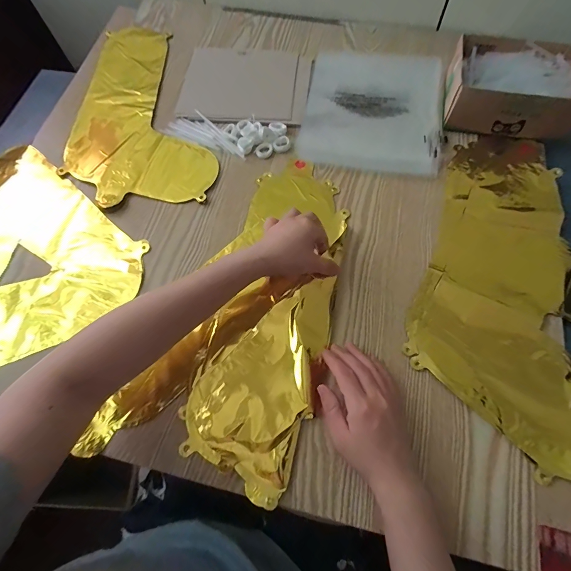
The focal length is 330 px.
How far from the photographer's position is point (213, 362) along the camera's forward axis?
392 millimetres

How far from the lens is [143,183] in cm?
50.6

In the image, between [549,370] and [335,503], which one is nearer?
[335,503]

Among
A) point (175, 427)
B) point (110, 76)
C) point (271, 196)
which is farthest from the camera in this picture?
point (110, 76)

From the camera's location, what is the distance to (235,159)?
1.691 ft

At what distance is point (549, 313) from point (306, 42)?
0.612 m

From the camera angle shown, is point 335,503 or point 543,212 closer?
point 335,503

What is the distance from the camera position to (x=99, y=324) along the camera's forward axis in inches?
11.87

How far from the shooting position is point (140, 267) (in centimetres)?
44.7

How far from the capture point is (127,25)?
65.3 cm

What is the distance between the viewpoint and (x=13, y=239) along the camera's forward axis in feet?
1.558

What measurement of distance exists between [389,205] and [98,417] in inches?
17.93

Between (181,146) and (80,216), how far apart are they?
0.188 m

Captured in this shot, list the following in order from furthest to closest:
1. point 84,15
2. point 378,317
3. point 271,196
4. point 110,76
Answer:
1. point 84,15
2. point 110,76
3. point 271,196
4. point 378,317

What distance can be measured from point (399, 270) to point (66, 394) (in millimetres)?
381

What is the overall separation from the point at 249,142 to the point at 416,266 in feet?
1.020

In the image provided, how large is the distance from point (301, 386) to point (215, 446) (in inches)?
4.36

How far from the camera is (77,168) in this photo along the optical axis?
0.516m

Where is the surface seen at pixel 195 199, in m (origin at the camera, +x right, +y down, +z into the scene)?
(-0.131, -0.126, 0.482)

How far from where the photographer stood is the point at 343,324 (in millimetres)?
406

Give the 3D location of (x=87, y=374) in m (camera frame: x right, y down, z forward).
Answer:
(-0.170, 0.076, 0.284)

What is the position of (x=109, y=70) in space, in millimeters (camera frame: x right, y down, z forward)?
(-325, -399, 611)

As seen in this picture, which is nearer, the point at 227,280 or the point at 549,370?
the point at 227,280
